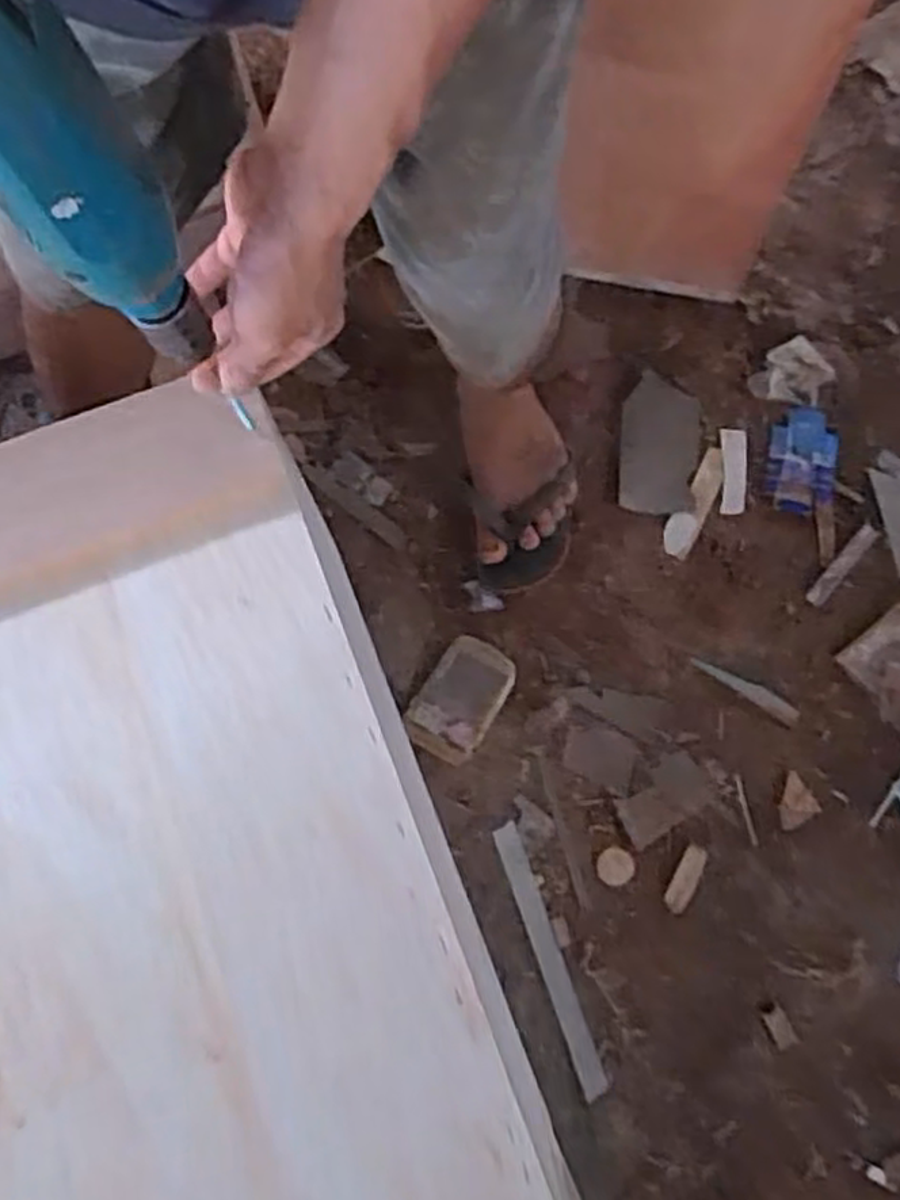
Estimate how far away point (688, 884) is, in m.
0.933
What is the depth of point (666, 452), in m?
1.033
